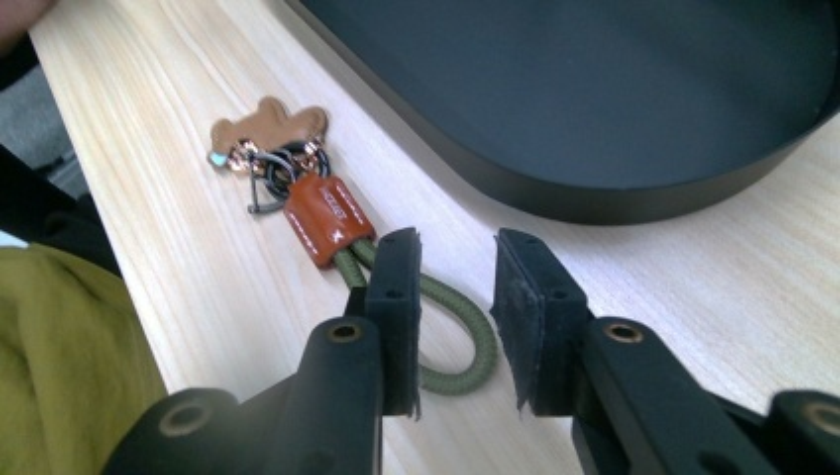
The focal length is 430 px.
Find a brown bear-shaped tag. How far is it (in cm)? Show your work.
Position in the image: (268, 123)
Edges: (211, 137), (323, 110)
Size in pixels = sqrt((323 - 211)^2 + (137 - 110)^2) = 115 px
Physical size: about 5.4 cm
Depth = focal length * physical size / size in pixels = 430 * 5.4 / 115 = 20.2 cm
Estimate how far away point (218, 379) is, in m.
0.159
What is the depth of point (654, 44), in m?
0.162
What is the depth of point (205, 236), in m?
0.183
